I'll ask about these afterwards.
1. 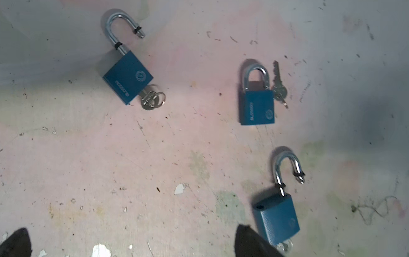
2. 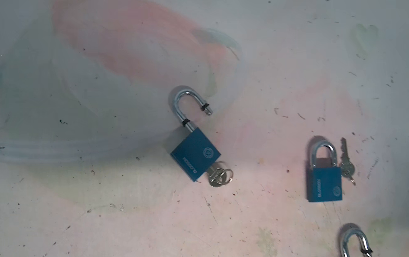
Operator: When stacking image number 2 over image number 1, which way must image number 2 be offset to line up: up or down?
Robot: up
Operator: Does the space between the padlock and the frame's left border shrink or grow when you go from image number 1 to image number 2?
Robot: grow
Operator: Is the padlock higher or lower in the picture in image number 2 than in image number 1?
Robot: lower
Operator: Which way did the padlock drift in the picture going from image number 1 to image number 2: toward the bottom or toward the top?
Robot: toward the bottom
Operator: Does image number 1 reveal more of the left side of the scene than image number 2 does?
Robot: no
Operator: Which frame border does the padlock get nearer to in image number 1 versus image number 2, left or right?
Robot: left
